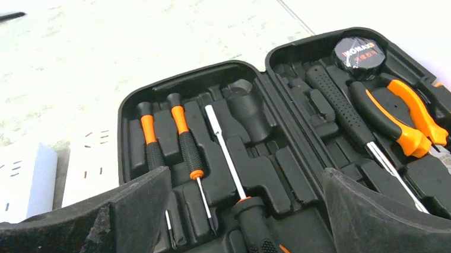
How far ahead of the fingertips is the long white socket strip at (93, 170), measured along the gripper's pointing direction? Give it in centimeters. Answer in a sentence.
Along where the gripper points, the separation between its tips and the long white socket strip at (93, 170) is 3.6 centimeters.
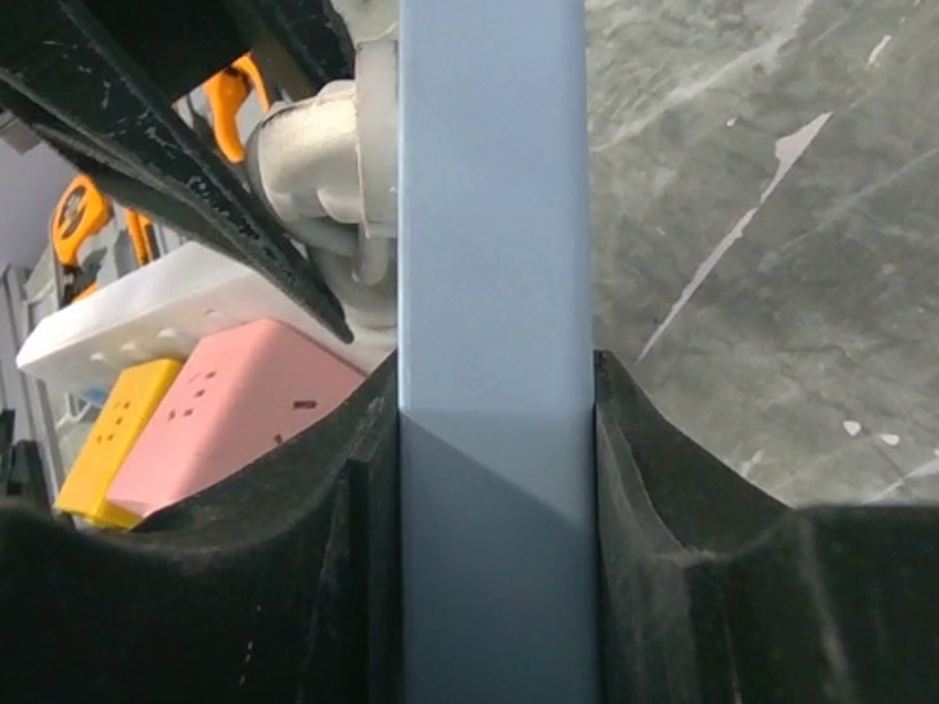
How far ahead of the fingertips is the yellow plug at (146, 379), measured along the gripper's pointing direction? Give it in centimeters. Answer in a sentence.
Along where the gripper points, the separation between its tips and the yellow plug at (146, 379) is 8.3 centimeters.
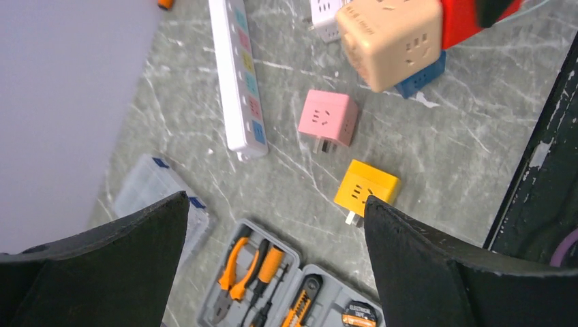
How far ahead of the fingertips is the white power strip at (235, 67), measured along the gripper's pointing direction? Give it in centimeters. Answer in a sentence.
Along where the gripper points, the separation between its tips and the white power strip at (235, 67) is 30.9 centimeters.
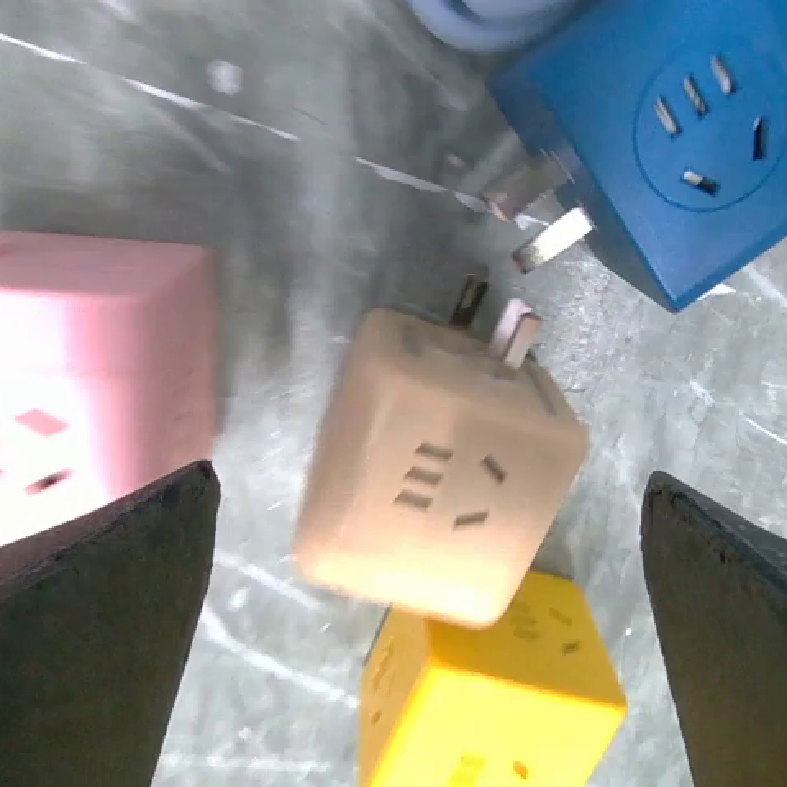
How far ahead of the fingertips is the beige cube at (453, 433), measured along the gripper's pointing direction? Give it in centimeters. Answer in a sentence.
Along where the gripper points, the separation between its tips and the beige cube at (453, 433) is 1.1 centimeters.
